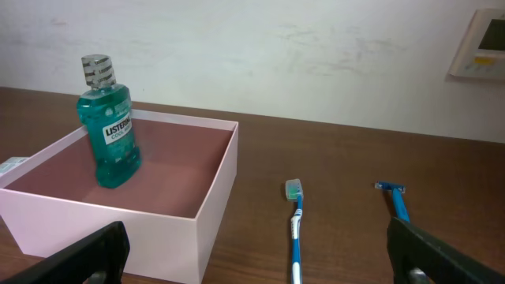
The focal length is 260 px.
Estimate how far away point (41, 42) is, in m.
0.617
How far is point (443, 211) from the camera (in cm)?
36.9
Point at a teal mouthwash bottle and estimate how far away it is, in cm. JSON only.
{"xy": [104, 103], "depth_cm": 30.6}
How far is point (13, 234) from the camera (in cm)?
24.8
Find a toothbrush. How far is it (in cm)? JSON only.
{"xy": [293, 184], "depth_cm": 37.4}
